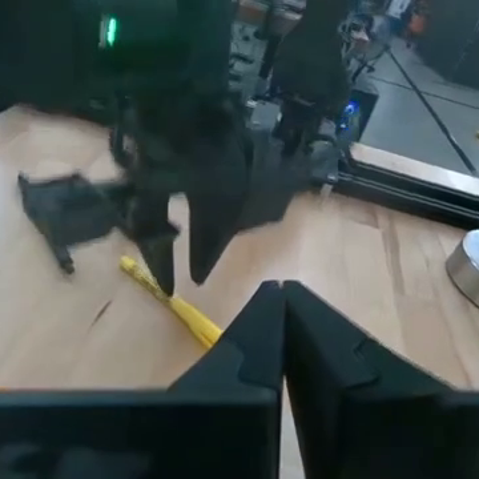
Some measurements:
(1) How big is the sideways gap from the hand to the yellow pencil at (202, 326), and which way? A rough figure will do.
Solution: Left by 0.04 meters.
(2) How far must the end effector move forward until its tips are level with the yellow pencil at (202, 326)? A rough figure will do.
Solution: 0.17 meters.
